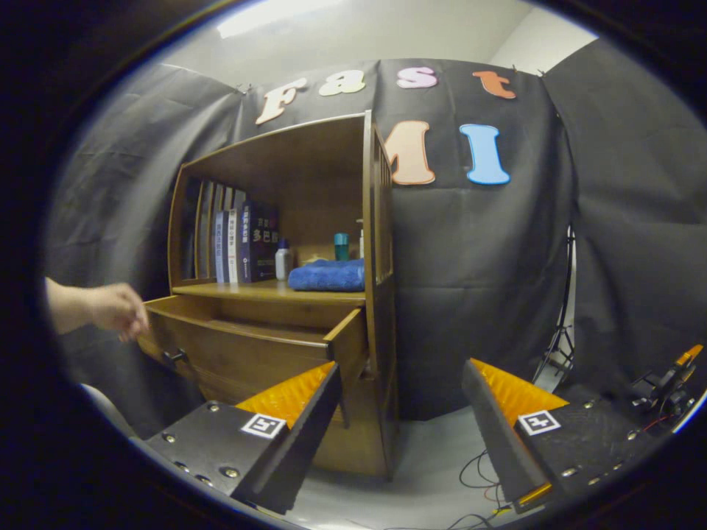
* **extra camera distance the teal-capped bottle near 342,246 compared to the folded blue towel near 328,276 (mm):** 271
* **excess range of the surface at 529,167 relative to the surface at 330,118 (mm):** 316
* **viewer distance to the surface at 563,249 (mm):** 745
* **camera-nearest of the small white bottle near 282,263 and the surface at 535,417:** surface at 535,417
* **depth of the surface at 451,130 (mm):** 778
* **the surface at 431,120 → the small white bottle near 282,263 length (mm):** 857
* **camera-to-surface at 431,120 distance (mm):** 791
